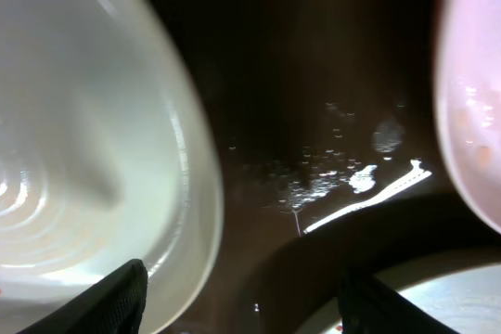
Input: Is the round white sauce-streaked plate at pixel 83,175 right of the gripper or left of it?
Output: left
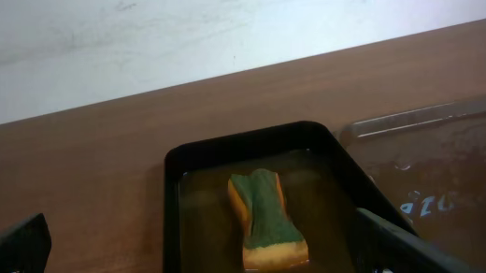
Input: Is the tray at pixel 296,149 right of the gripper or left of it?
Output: right
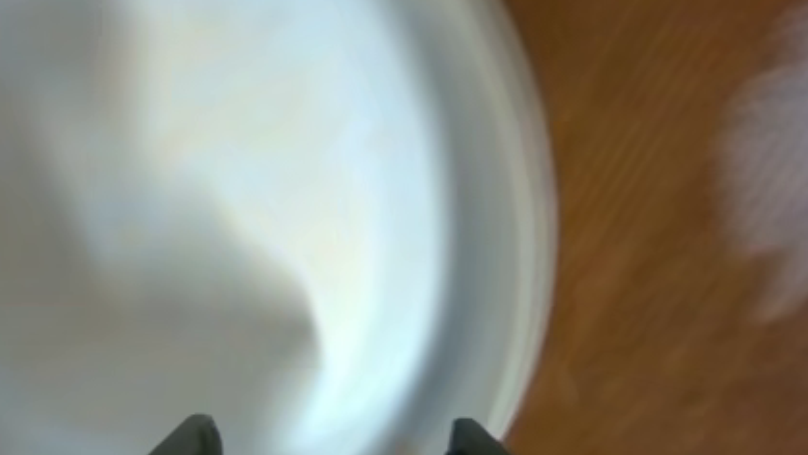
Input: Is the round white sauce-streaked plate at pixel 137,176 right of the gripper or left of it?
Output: left
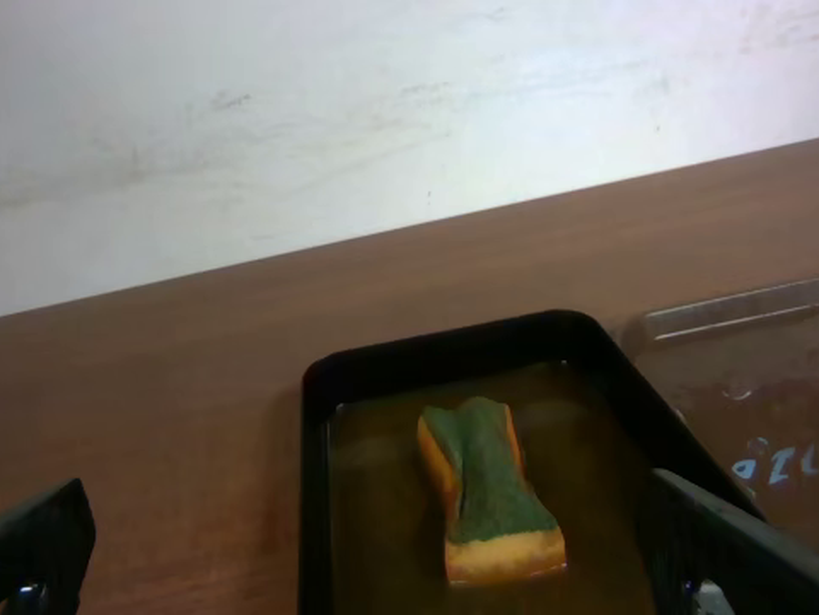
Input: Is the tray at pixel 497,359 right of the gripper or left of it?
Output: right
